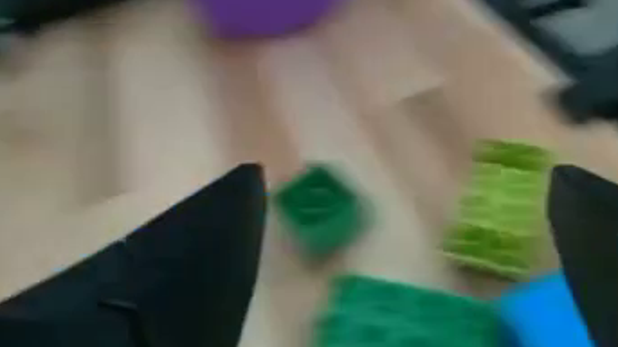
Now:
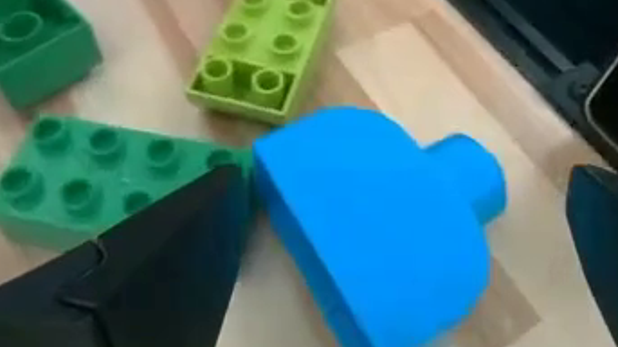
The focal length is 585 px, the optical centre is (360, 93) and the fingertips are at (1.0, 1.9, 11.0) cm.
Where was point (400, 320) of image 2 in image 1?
out of view
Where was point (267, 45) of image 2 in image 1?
[501, 212]
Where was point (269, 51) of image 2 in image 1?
[503, 216]
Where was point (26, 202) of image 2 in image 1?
[340, 343]
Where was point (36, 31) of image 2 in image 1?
[327, 204]
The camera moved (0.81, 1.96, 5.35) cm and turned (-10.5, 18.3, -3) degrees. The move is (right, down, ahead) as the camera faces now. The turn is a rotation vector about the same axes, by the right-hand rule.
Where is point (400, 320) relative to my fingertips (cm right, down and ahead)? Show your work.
In image 1: out of view, so can't triangulate
Depth by eye ≈ 12.6 cm
Right of the camera = (x − centre x) × depth ÷ focal length = (400 − 360) × 12.6 ÷ 585 = 0.9 cm
Down from the camera = (y − centre y) × depth ÷ focal length = (320 − 93) × 12.6 ÷ 585 = 4.9 cm
Offset = (right, down, depth) − fingertips = (0.9, 4.9, 12.6) − (1.0, 1.9, 11.0) = (-0.1, 3.0, 1.6) cm
Between the fingers? no
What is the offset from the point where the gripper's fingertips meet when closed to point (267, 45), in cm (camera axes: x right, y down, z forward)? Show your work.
In image 1: (501, 212)
Lens distortion: small
Corrected for the turn = (501, 212) rotated by (10.5, -18.3, 3) degrees = (307, 103)
Parallax in y = 103 − 45 = 58 px
Pixels from centre = 103 − 93 = 10 px
Depth = (focal length × move down − pixels from centre × move ahead) ÷ parallax = (585 × 1.96 − 10 × 5.35) ÷ 58 = (1146.6 − 53.5) ÷ 58 = 1093.1 ÷ 58 = 18.8 cm
Right of the camera = (x − centre x) × depth ÷ focal length = (267 − 360) × 18.8 ÷ 585 = -3.0 cm
Down from the camera = (y − centre y) × depth ÷ focal length = (45 − 93) × 18.8 ÷ 585 = -1.5 cm
Offset = (right, down, depth) − fingertips = (-3.0, -1.5, 18.8) − (1.0, 1.9, 11.0) = (-4.0, -3.4, 7.8) cm
Between the fingers? no
